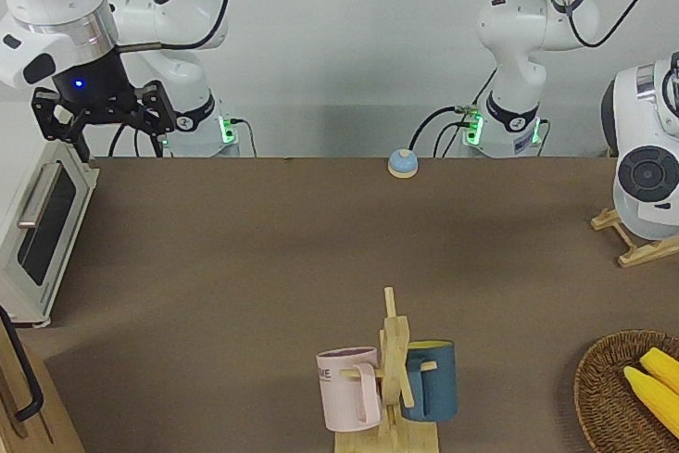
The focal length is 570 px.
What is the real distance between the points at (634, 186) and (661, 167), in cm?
3.9
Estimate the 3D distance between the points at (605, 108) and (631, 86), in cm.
4.2
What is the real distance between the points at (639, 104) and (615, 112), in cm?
3.1
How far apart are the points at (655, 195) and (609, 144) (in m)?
0.099
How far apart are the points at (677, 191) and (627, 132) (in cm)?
9.3
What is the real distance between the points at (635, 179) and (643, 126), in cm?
6.4
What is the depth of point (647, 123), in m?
0.692
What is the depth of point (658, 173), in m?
0.682
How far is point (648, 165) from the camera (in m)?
0.684
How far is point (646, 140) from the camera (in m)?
0.686
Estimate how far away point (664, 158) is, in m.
0.673
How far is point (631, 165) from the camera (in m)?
0.696
